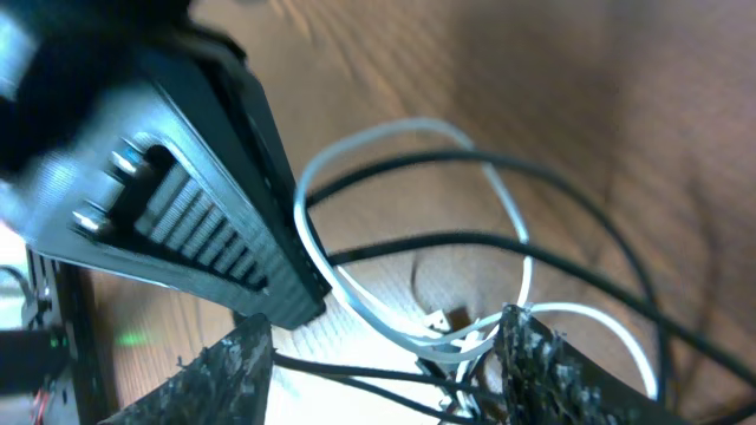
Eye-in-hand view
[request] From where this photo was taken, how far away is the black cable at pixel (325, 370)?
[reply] 0.267 m or so.
